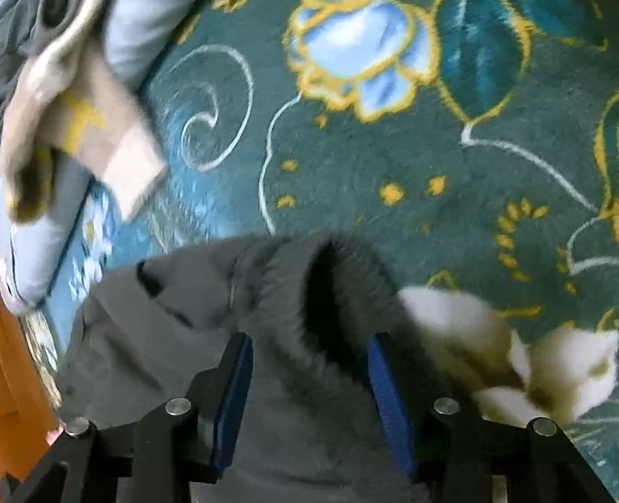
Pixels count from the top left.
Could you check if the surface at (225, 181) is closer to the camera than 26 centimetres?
Yes.
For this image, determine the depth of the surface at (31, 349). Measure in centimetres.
73.4 centimetres.
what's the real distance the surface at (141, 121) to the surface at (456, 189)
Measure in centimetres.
21.0 centimetres.
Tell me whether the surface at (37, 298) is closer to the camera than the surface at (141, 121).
No.
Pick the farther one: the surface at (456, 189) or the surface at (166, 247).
The surface at (166, 247).
